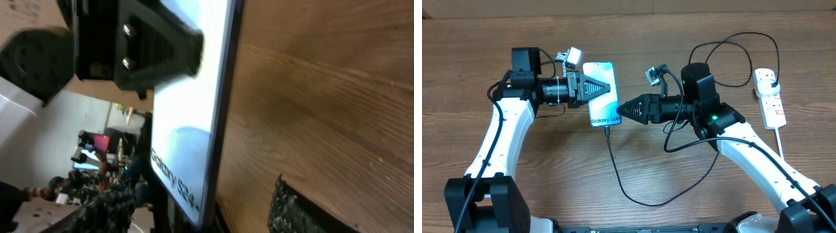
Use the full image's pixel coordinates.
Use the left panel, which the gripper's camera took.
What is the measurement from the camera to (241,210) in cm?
42.0

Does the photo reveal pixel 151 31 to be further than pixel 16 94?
No

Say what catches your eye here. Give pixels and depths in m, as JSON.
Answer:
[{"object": "phone", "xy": [188, 116], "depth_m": 0.112}]

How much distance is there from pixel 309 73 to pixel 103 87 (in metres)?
0.705

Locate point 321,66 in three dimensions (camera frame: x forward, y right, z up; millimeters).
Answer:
(329, 184, 78)

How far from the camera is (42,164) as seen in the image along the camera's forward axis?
137.35 inches

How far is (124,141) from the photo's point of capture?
140.96 inches

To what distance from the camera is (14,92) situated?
0.201m

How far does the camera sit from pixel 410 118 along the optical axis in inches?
8.61

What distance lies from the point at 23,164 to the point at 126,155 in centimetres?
179.7

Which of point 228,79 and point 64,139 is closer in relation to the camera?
point 228,79

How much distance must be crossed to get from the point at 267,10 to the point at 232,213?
0.475 meters

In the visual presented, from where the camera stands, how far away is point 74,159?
7.404ft

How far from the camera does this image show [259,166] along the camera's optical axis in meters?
0.409

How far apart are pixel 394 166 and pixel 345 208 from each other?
74 mm

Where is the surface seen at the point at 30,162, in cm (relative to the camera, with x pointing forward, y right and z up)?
(344.4, -289.3, -78.1)

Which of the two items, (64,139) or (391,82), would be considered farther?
(64,139)

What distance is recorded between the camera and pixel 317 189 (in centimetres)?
29.1
